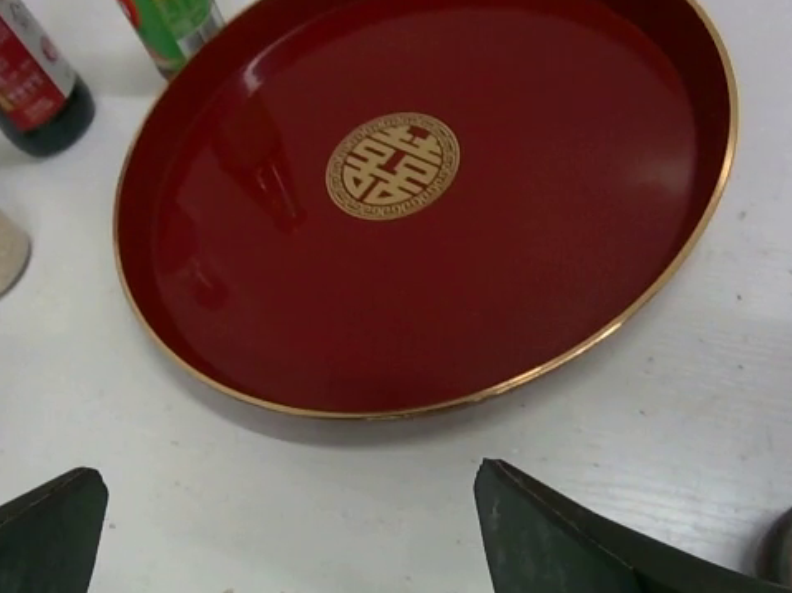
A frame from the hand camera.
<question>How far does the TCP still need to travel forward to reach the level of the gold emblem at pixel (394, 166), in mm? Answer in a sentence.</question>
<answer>Ignoring sideways offset, the gold emblem at pixel (394, 166) is ahead of the fingertips along the gripper's axis by 227 millimeters.</answer>
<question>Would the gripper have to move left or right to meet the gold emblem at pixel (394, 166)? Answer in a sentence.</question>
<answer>Aligning the TCP with the gold emblem at pixel (394, 166) requires a shift to the right.</answer>
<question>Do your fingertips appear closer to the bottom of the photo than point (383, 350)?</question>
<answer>Yes.</answer>
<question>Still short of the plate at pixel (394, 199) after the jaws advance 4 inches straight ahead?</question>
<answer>yes</answer>
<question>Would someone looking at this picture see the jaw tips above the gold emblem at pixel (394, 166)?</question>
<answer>No.</answer>
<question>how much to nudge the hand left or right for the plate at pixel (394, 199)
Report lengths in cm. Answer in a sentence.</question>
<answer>In the left-right direction, the plate at pixel (394, 199) is displaced from the claw by 4.9 centimeters to the right.</answer>
